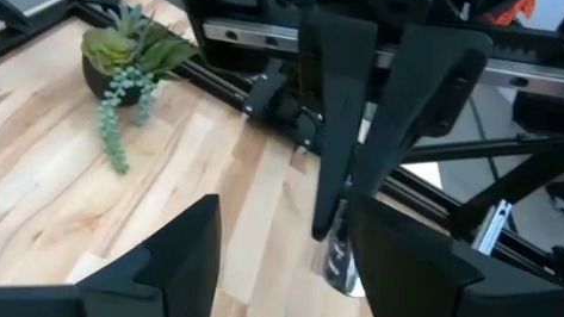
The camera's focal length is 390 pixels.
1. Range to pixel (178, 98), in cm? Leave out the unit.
57.2
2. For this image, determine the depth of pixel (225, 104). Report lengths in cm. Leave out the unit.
62.3
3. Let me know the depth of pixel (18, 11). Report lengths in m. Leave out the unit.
0.461
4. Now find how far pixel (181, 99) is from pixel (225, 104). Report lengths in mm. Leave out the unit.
77
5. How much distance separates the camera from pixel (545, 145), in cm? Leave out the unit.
56.7
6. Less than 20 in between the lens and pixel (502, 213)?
no
